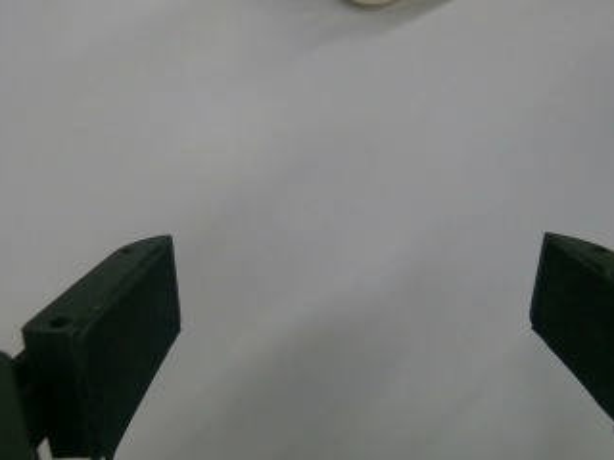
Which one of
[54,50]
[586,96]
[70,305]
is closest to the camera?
[70,305]

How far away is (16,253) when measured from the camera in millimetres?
170

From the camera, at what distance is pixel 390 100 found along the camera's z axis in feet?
0.662

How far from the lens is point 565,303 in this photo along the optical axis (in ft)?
0.278

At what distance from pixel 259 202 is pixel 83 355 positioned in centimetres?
11.6

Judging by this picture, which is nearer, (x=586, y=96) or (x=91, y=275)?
(x=91, y=275)

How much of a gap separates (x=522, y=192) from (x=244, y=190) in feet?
0.376

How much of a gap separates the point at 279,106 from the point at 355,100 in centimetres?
3.8

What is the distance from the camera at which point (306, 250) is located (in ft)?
0.526

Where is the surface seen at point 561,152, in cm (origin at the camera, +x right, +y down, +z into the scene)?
(10.9, -3.3, 17.6)

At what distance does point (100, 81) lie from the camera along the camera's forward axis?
0.747ft

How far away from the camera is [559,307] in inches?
3.42

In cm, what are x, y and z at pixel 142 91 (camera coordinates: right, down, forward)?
(-8.7, -7.4, 22.1)

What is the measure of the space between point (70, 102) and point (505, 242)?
0.729ft

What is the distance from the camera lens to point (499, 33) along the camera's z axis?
0.224 meters

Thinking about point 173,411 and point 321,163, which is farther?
point 321,163

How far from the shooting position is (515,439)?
0.120 m

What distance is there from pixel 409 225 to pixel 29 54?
244 millimetres

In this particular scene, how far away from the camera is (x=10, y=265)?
16.7 centimetres

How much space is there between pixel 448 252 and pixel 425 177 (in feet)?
0.119

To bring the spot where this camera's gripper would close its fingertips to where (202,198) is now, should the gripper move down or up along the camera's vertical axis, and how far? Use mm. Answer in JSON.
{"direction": "up", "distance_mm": 21}

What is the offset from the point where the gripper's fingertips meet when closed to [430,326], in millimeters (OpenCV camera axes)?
(31, 25, 27)

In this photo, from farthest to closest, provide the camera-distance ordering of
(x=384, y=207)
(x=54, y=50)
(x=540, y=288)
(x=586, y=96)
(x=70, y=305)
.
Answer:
(x=54, y=50) > (x=586, y=96) > (x=384, y=207) > (x=540, y=288) > (x=70, y=305)

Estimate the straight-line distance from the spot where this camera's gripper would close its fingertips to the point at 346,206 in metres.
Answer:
0.059

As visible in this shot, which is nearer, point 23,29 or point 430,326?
point 430,326

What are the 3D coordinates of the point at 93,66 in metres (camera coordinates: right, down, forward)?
(-0.121, -0.093, 0.236)

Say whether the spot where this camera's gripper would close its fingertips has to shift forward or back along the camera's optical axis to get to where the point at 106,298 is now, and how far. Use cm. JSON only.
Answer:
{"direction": "back", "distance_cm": 4.2}
